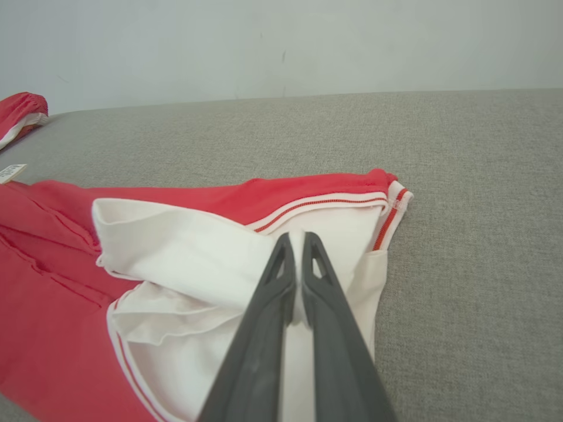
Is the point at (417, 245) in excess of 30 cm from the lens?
no
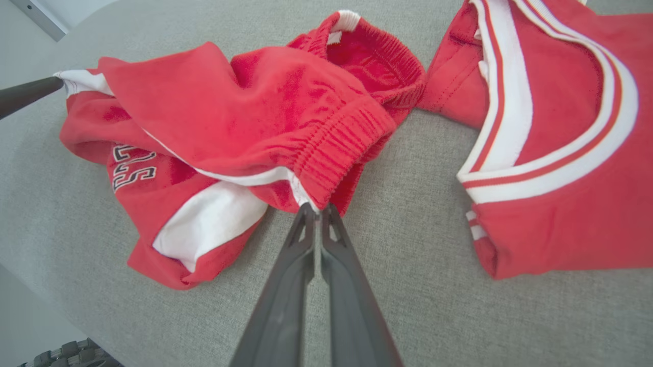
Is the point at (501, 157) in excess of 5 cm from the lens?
yes
